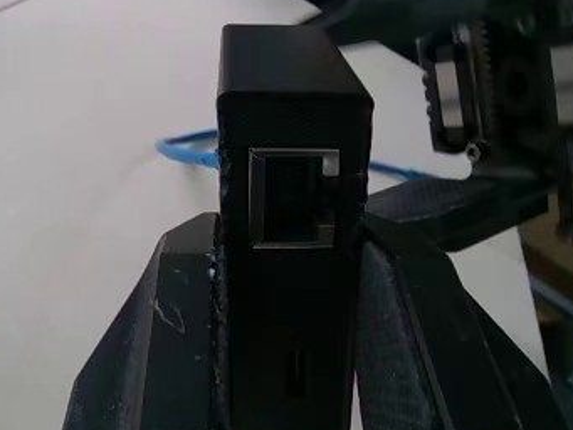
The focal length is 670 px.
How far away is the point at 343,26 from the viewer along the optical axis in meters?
0.14

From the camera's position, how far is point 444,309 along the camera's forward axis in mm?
74

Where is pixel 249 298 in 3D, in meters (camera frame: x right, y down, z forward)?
(-0.005, 0.011, 0.092)

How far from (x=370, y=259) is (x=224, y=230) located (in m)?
0.02

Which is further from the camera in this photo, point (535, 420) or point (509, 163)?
point (509, 163)

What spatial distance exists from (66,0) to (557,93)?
1.086ft

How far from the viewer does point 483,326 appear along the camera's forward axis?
0.240 ft

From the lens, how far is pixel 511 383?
67 mm

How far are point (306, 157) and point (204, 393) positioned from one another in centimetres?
3.8

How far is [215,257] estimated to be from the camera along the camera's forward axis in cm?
8.4

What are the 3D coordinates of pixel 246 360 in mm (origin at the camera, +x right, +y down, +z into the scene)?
(-6, 20, 94)

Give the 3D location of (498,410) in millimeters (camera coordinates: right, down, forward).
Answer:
(19, 18, 64)

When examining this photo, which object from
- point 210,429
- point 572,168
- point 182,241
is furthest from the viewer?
point 572,168

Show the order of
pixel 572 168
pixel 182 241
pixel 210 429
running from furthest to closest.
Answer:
pixel 572 168 > pixel 182 241 > pixel 210 429

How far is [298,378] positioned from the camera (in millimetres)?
97

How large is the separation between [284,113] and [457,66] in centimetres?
8.9

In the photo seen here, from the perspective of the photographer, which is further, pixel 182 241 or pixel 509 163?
pixel 509 163

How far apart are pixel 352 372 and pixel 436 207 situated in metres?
0.06

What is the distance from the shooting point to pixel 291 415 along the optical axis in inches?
3.98

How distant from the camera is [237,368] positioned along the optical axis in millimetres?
94

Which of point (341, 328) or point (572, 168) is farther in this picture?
point (572, 168)

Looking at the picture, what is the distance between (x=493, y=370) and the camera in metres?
0.07
